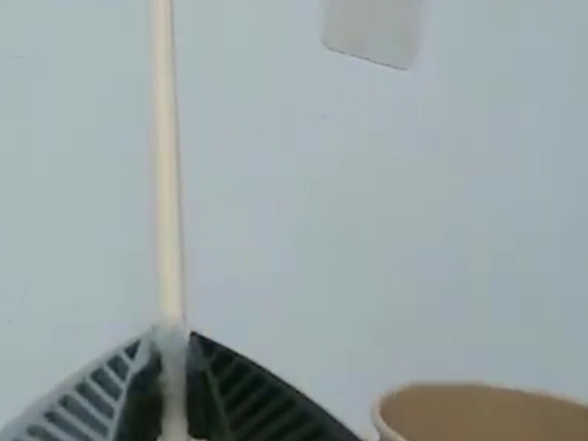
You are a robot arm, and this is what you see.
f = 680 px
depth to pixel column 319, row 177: 37 cm
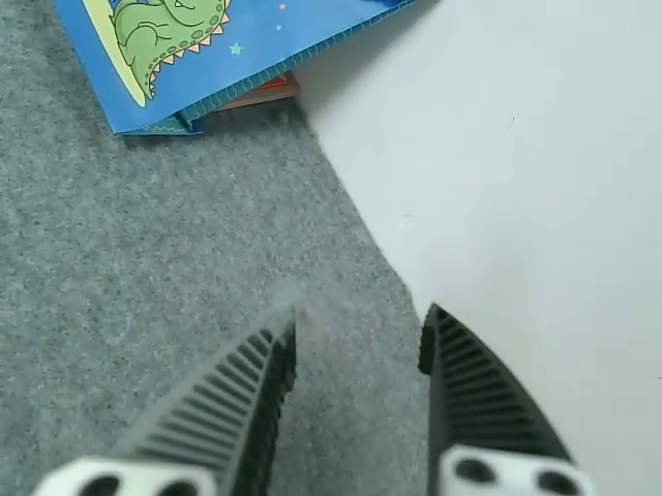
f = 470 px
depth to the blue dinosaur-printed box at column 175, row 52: 35 cm
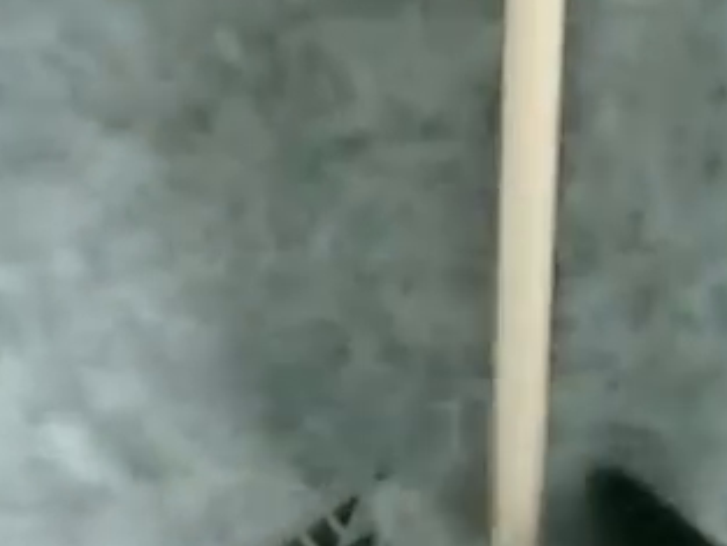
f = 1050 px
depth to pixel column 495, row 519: 12 cm
